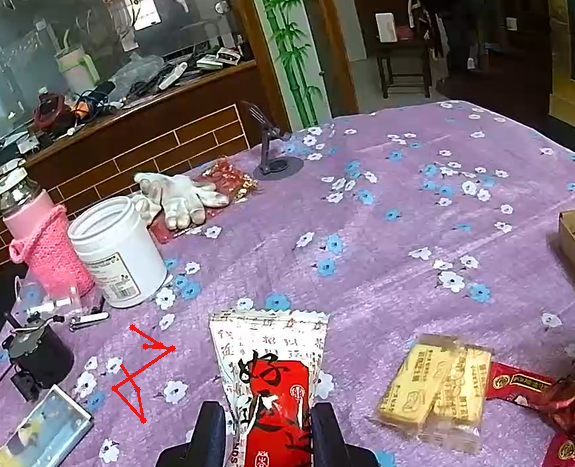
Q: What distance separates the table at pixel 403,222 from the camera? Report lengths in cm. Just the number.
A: 45.4
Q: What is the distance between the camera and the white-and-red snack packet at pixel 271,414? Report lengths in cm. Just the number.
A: 10.3
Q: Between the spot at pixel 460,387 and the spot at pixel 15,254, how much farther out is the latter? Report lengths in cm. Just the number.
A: 17.3
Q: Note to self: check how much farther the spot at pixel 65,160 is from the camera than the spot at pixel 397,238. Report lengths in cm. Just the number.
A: 63.1
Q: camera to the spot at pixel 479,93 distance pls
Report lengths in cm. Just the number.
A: 270.7
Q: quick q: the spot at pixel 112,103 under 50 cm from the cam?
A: no
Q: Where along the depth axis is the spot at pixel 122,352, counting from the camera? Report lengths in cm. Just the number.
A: 37.3
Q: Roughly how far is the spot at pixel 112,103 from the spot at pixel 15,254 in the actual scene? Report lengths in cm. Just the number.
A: 84.4
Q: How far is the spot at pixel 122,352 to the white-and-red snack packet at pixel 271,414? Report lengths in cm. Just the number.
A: 32.3
